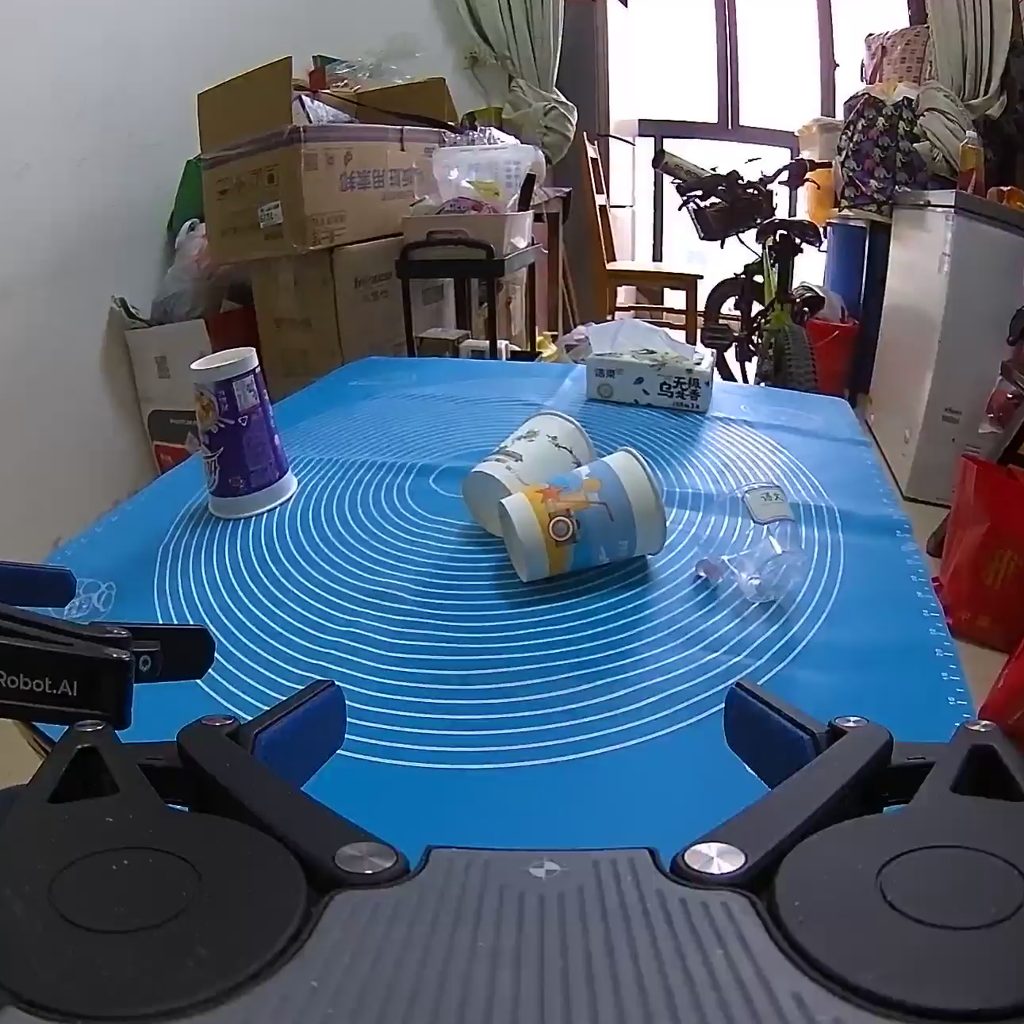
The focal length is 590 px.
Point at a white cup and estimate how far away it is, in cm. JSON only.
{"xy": [552, 442], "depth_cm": 39.6}
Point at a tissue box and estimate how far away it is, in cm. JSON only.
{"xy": [631, 377], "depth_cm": 60.4}
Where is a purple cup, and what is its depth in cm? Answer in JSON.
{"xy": [243, 460], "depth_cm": 41.4}
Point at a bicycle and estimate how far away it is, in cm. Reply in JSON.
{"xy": [728, 205], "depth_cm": 136.9}
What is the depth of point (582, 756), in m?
0.251
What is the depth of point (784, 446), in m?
0.533
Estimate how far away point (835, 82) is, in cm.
206.2
